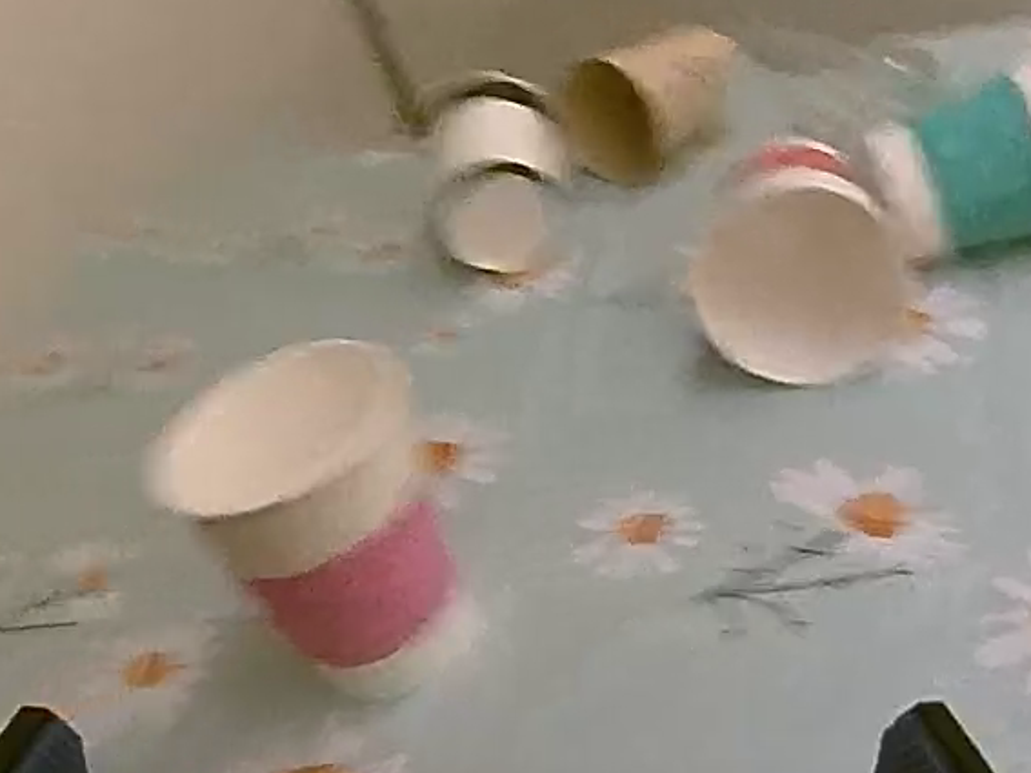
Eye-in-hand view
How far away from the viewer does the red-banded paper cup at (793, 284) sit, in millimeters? ~365 mm
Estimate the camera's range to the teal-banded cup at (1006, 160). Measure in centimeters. ~36.5 cm
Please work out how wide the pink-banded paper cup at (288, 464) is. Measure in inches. ~2.4 in
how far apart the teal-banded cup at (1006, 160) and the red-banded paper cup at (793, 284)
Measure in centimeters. ~9.9 cm
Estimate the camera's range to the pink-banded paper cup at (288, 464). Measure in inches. ~11.9 in
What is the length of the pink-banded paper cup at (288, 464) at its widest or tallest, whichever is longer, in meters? ~0.105 m
